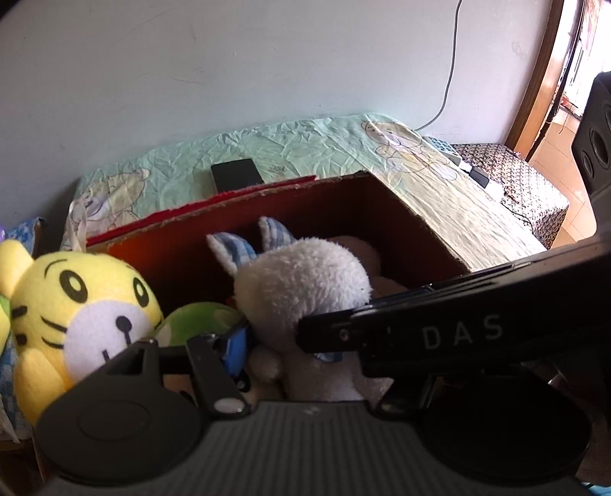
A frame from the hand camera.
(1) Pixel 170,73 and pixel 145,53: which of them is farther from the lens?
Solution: Of pixel 170,73 and pixel 145,53, the one sitting further away is pixel 170,73.
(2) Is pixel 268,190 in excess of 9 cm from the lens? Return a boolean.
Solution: True
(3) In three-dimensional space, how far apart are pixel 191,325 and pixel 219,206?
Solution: Pixel 219,206 lies at a distance from pixel 191,325 of about 8.9 cm.
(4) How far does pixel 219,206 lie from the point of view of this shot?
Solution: Relative to the camera, pixel 219,206 sits at a depth of 19.3 cm.
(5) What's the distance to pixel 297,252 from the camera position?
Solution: Pixel 297,252 sits 14.8 cm from the camera.
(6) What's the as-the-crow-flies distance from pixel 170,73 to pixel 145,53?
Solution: The segment joining pixel 170,73 and pixel 145,53 has a length of 6.8 cm.
